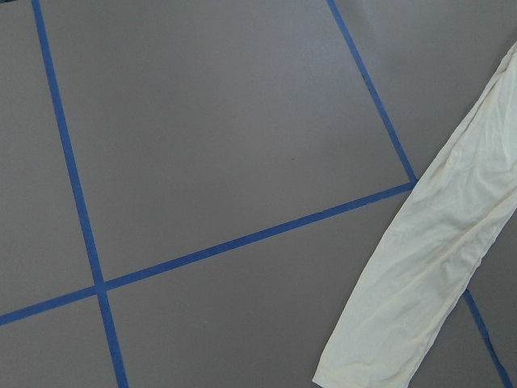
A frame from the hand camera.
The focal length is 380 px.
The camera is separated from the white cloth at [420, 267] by eighteen inches.
